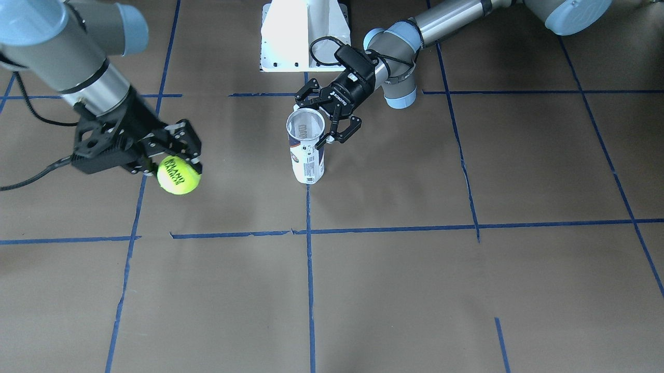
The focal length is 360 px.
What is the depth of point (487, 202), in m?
0.886
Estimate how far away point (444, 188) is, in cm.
89.4
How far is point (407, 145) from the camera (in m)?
0.945
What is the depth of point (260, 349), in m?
0.729
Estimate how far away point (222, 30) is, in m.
1.078
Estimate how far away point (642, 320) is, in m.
0.784
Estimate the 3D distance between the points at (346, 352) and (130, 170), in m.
0.533
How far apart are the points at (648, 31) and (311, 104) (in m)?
1.198
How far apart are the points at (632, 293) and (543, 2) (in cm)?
67.6
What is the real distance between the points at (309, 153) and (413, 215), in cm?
30.4
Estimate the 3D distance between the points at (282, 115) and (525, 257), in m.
0.697
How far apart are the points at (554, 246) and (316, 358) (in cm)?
60.7
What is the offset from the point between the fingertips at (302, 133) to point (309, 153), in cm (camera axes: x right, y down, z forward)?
1.4, 3.8, 0.8
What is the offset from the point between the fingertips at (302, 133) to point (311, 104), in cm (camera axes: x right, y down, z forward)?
1.8, -6.1, 0.7
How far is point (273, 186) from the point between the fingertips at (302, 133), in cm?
20.2
